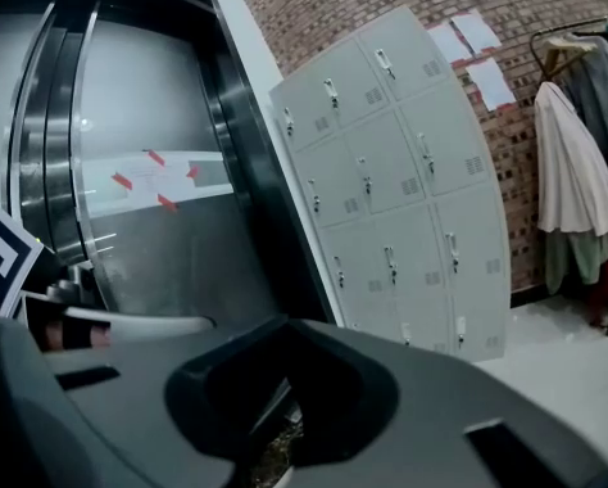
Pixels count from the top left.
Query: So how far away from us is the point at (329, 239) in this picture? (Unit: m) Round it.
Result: 1.05 metres.
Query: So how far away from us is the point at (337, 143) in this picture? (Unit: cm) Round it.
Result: 85 centimetres.
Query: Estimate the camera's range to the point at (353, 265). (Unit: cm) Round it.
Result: 103 centimetres.
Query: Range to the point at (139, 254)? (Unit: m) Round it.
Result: 0.55 metres.
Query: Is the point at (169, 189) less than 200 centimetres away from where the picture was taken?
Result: Yes.
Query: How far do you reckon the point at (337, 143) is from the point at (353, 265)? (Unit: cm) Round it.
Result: 63 centimetres.
